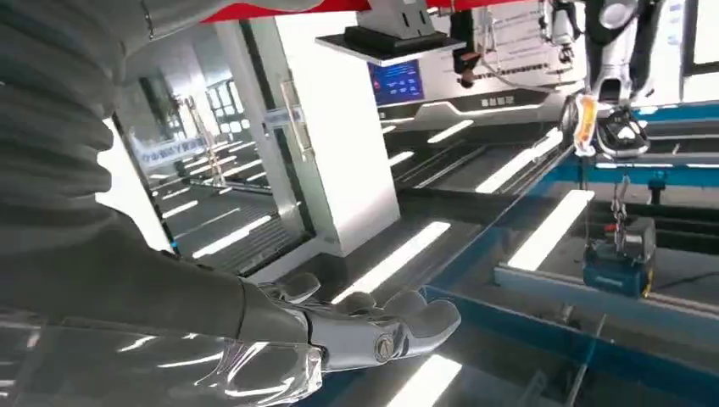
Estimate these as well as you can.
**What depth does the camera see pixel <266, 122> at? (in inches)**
140.5 in.

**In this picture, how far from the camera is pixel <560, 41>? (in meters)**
4.691 m.

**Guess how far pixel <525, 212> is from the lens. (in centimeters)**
351.1 cm.

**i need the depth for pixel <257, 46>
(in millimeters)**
3213 mm.

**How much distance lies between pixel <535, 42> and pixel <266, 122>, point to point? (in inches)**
154.7 in.

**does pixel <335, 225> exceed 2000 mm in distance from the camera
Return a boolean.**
True

